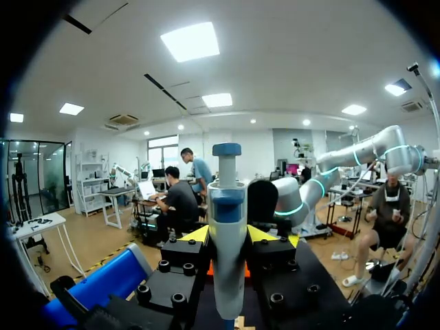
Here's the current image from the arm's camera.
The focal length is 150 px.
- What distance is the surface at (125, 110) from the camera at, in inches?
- 102.7 inches.
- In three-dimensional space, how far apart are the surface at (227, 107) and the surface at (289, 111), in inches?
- 67.6 inches.
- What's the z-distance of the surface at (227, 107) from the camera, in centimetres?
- 347.0 centimetres.
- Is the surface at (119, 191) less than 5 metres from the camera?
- Yep.
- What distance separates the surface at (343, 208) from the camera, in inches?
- 113.9 inches.
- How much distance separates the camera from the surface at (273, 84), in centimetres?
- 227.5 centimetres.
